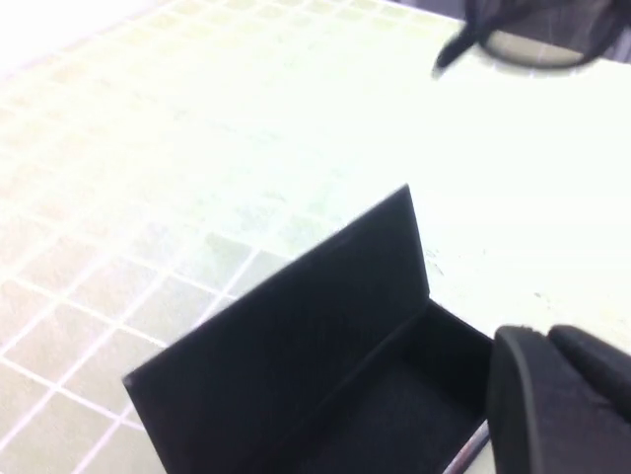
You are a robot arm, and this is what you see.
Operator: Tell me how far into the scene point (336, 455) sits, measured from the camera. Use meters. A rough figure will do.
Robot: 0.29 meters
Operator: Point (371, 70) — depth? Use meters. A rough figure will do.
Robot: 0.60 meters
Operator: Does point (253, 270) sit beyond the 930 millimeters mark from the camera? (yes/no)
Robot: no
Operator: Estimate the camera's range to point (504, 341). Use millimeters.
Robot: 106 millimeters
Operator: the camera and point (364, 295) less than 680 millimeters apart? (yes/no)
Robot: yes
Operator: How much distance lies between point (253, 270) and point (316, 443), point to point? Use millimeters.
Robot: 128 millimeters
